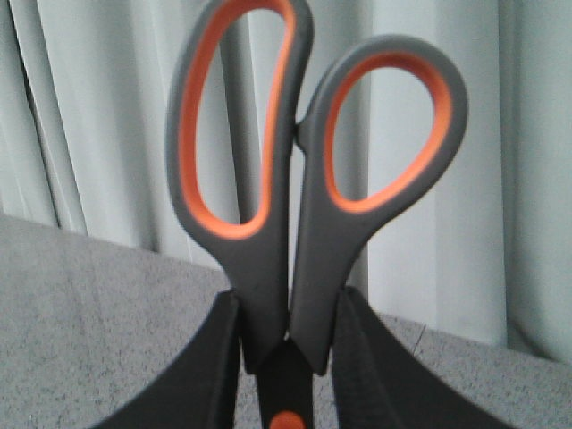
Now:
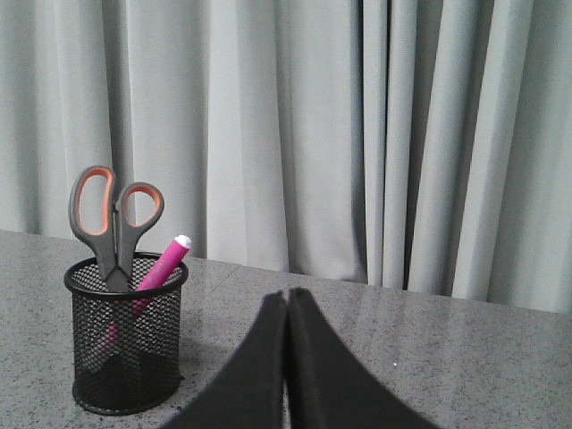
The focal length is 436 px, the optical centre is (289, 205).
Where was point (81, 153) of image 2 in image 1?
hidden
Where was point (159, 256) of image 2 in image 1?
out of view
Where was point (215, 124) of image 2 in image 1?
[385, 109]
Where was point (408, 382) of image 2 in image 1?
out of view
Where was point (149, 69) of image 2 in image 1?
[280, 27]
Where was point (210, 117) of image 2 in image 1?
[376, 97]
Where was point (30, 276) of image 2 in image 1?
[134, 350]
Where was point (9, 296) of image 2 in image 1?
[100, 401]
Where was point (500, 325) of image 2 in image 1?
out of view
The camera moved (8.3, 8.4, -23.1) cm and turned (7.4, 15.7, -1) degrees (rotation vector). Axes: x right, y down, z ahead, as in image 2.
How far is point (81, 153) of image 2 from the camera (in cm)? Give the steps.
Match in image 1: hidden, so can't triangulate
Depth by eye: about 67.7 cm
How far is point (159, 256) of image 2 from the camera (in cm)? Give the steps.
Match in image 1: out of view, so can't triangulate
Depth by eye: about 37.9 cm
